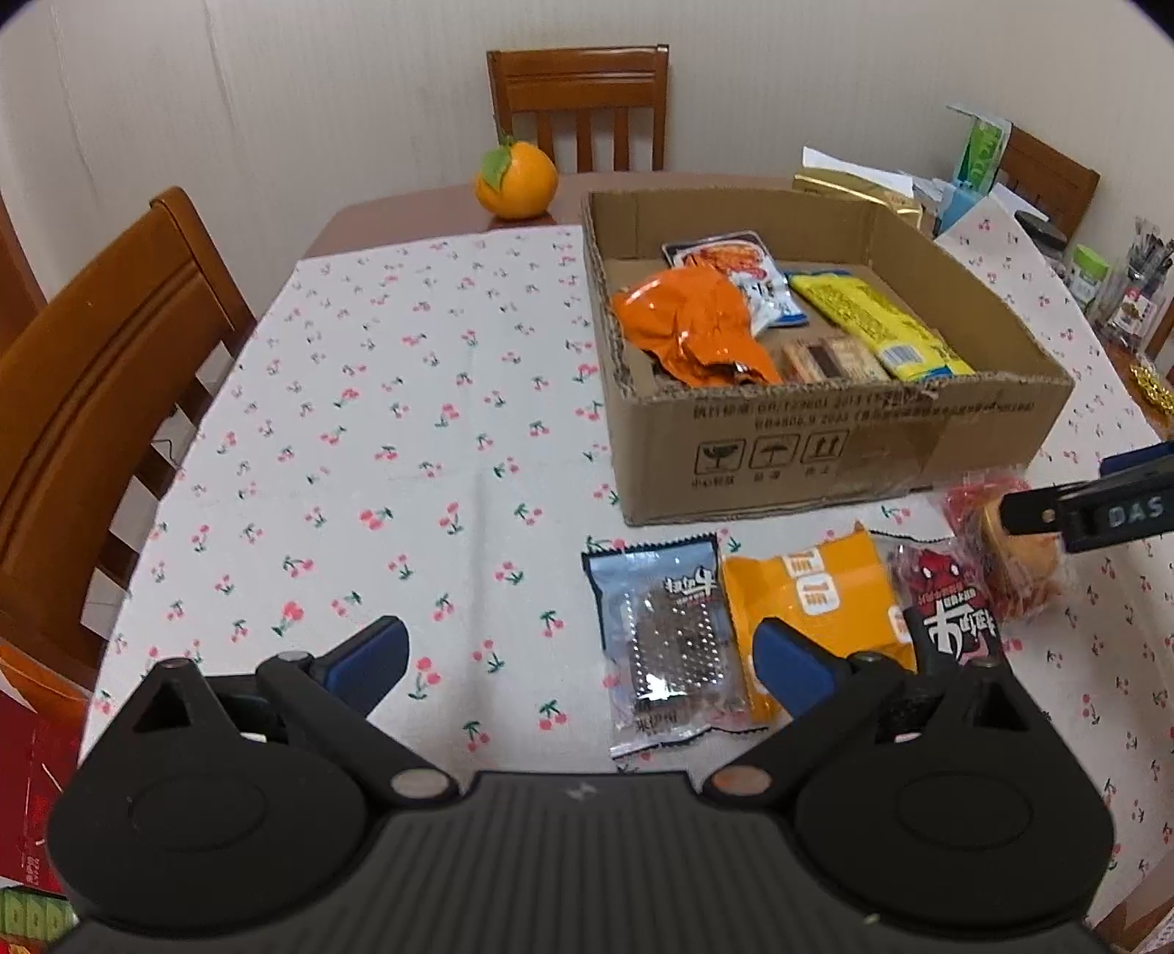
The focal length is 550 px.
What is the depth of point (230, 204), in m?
1.034
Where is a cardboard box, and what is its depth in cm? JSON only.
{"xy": [703, 452], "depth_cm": 21.0}
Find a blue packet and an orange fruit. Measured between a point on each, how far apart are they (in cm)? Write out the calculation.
Blue packet: pixel (666, 630), depth: about 19.6 cm
Orange fruit: pixel (515, 183), depth: about 43.9 cm
Difference in the image plane: about 34.5 cm
Depth difference = 43.9 - 19.6 = 24.3 cm
Straight-line distance = sqrt(difference in the image plane^2 + depth difference^2) = sqrt(34.5^2 + 24.3^2) = 42.2 cm
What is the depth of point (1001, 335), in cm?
25.1
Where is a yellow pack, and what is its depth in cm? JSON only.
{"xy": [910, 352], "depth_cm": 27.6}
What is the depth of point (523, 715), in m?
0.192
